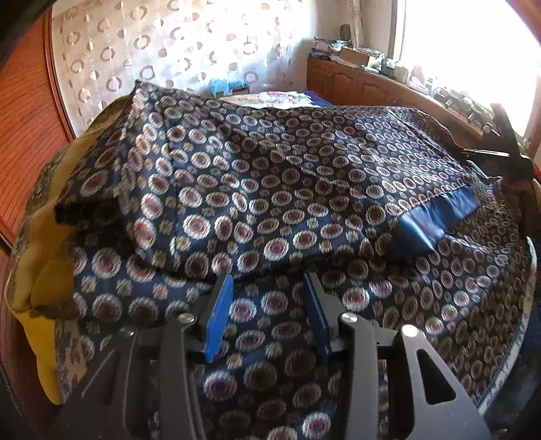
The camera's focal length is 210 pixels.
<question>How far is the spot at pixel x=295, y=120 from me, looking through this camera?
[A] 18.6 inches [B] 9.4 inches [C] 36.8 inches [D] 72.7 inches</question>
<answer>[B]</answer>
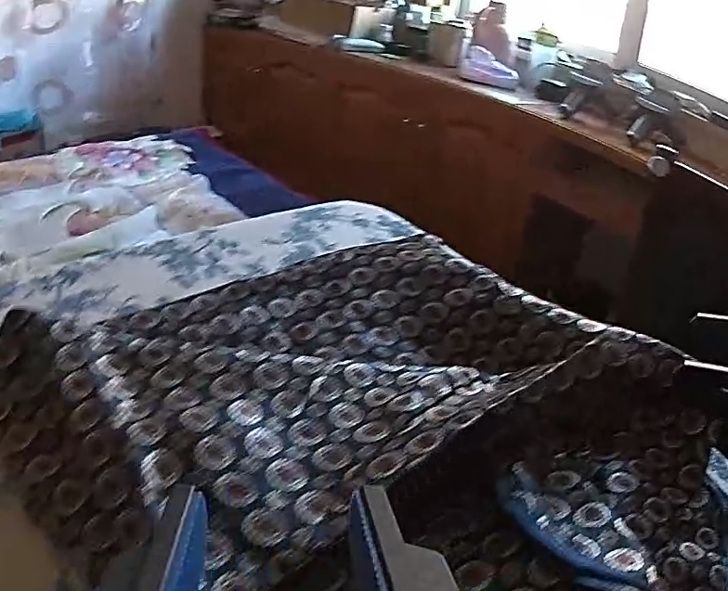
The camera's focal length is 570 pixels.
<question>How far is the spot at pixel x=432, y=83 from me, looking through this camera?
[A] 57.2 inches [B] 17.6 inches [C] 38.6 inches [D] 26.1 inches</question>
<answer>[A]</answer>
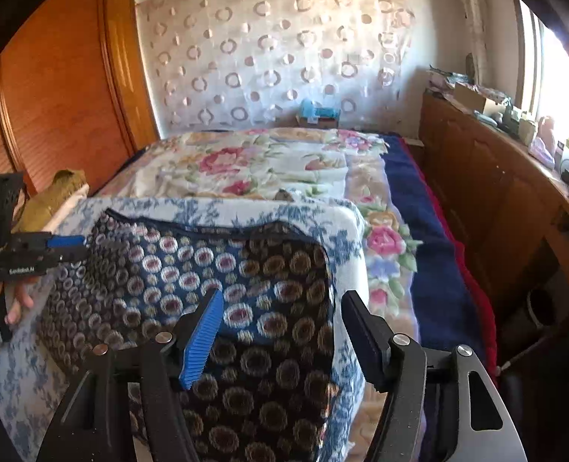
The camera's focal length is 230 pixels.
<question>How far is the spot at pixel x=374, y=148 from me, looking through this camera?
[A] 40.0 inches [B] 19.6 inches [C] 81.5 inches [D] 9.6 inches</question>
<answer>[A]</answer>
